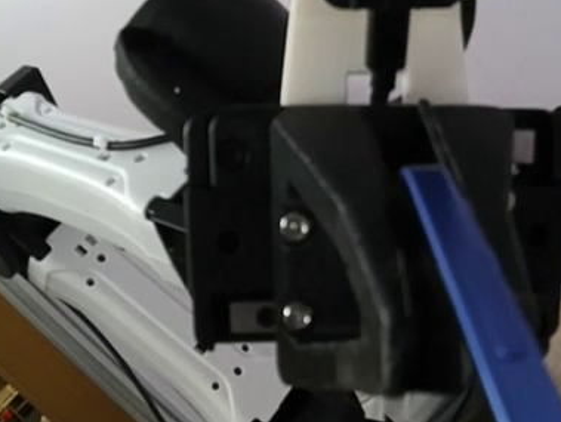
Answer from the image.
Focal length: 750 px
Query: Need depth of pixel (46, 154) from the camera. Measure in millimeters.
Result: 404 mm
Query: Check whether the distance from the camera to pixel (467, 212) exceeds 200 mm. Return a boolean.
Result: False
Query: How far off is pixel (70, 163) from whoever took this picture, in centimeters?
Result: 39.0 cm
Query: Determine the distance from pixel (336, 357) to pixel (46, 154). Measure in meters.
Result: 0.300 m
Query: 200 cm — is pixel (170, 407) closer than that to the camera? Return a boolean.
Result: True
